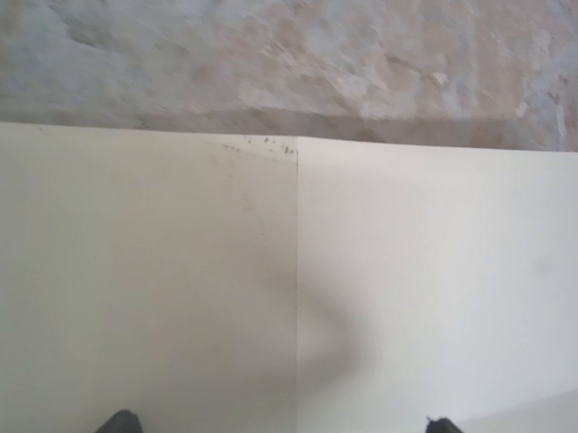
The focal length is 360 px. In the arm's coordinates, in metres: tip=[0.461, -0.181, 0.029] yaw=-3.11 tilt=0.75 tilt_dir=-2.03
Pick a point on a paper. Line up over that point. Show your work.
Paper: at (296, 296)
Where the gripper would land: (254, 409)
Offset right in the picture ≈ 0.014 m
Offset up in the picture ≈ 0.032 m
Picture right, in the arm's axes = (cos(yaw), sin(yaw)) = (cos(-3.11), sin(-3.11)) = (-1.000, -0.032)
Picture up, in the arm's axes = (-sin(yaw), cos(yaw)) = (0.032, -1.000)
Move = offset right · picture right + offset up · picture up = 0.014 · (-1.000, -0.032) + 0.032 · (0.032, -1.000) = (-0.013, -0.032) m
Target = tip + move = (0.461, -0.181) + (-0.013, -0.032) = (0.448, -0.213) m
Distance to move = √((-0.013)² + (-0.032)²) = 0.035 m
Lined up before the move (within 0.02 m)? 0.035 ≥ 0.02, so no
